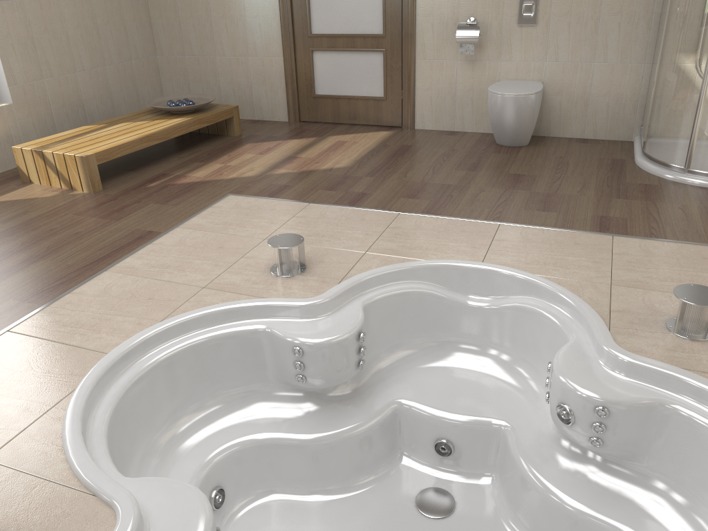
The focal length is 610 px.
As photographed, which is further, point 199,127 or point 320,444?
point 199,127

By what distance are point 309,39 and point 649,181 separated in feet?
8.75

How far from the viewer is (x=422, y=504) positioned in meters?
2.22

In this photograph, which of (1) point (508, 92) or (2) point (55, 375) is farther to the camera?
(1) point (508, 92)

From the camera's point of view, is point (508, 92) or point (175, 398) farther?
point (508, 92)

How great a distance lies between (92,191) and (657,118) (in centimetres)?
325

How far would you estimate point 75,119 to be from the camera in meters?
4.49

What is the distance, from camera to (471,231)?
284 cm

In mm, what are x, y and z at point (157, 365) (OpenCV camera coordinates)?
(-667, 340, 2087)

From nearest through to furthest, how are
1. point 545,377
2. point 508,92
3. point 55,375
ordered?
1. point 55,375
2. point 545,377
3. point 508,92

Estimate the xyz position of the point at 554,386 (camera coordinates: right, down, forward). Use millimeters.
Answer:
(645, 389, 1968)

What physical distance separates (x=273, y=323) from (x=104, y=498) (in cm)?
92

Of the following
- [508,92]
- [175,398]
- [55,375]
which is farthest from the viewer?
[508,92]

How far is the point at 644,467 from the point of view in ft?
6.25

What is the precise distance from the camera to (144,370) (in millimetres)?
2040

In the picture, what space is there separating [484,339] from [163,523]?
4.94 ft

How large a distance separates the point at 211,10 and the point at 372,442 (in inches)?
153

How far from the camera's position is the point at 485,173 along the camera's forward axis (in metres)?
3.61

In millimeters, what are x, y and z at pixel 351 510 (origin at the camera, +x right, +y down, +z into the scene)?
(-9, 885, 2213)

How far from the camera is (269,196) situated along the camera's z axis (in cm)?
338

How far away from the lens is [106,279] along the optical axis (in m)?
2.53

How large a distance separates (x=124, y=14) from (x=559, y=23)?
10.7 ft

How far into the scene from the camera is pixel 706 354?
75.3 inches
